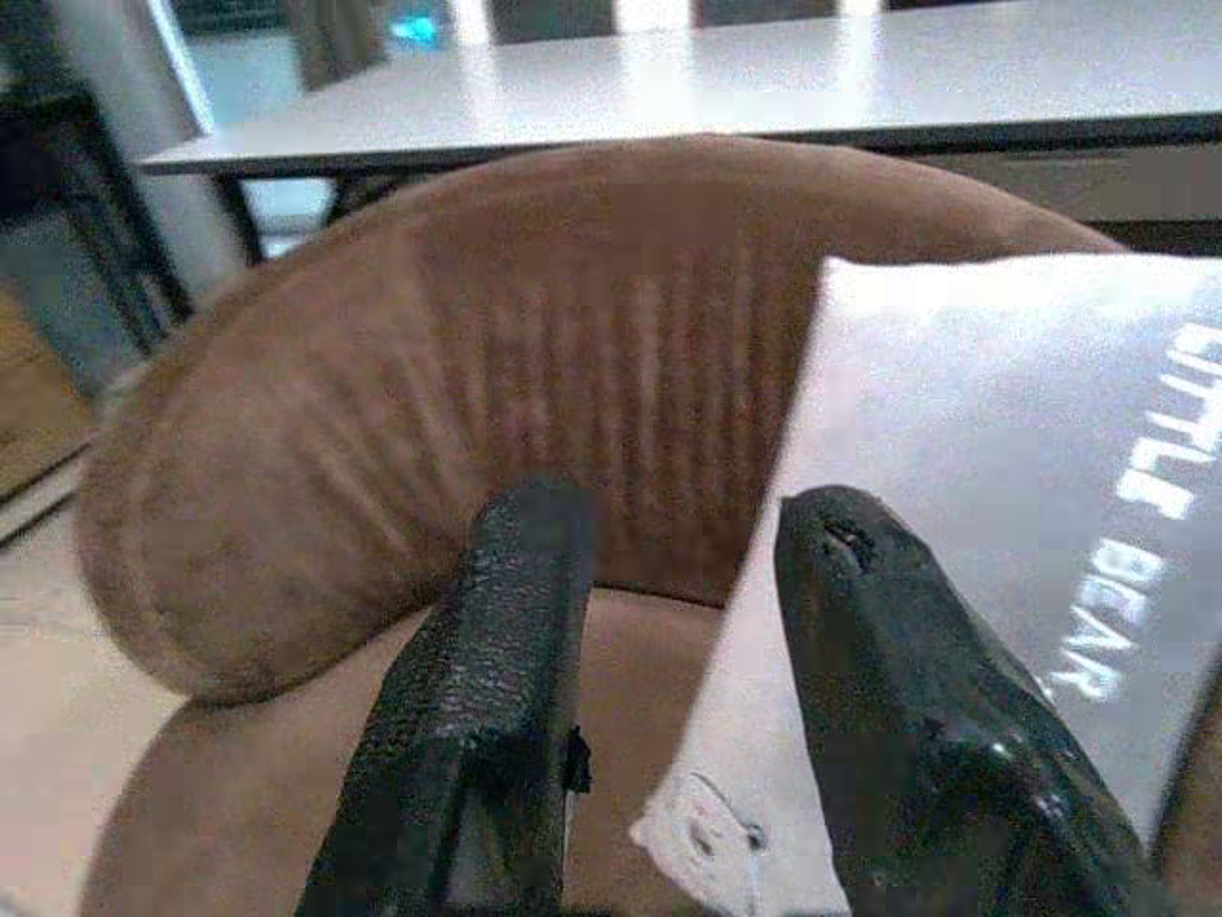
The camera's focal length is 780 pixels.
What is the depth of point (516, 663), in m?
0.064
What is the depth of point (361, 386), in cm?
66.5
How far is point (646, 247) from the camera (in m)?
0.639
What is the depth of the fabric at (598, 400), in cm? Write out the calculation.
Actual span ≈ 40.7 cm
Edges: (548, 153), (637, 589)
Apparent span = √((637 − 548)² + (589 − 153)²) = 445 px
Distance = focal length × actual span / apparent span = 780 × 40.7 / 445 = 71.3 cm
